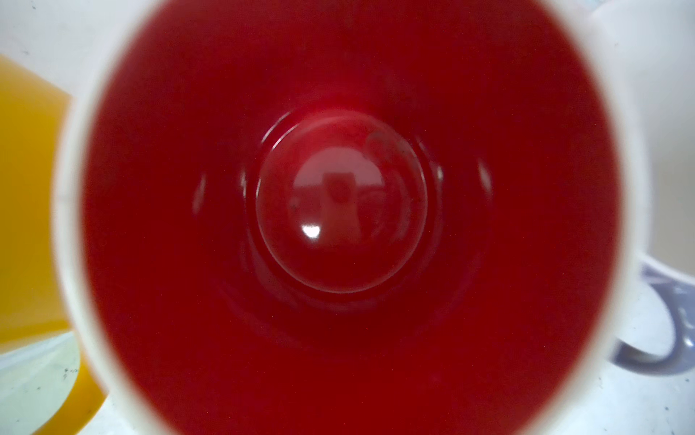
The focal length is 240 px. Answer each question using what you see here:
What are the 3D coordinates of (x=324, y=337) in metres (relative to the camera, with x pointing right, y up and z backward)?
(-0.005, -0.043, -0.088)

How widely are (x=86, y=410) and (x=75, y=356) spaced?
2.43 inches

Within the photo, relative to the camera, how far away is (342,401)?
0.213 feet

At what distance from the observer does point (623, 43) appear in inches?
7.38

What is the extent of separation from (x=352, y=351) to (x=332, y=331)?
1.3 cm

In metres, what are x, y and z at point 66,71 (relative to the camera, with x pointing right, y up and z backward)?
(-0.176, 0.083, -0.158)

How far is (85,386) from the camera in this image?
101mm

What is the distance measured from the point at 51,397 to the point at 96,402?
0.236 ft

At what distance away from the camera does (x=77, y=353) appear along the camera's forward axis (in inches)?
5.37

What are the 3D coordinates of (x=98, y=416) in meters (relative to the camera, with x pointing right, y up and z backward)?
(-0.131, -0.106, -0.133)

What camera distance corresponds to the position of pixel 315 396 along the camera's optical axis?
6.3 centimetres

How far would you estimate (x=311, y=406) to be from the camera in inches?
2.38

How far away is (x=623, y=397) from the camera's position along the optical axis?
15.3 centimetres

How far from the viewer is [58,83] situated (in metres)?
0.156

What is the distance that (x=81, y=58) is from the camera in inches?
6.28
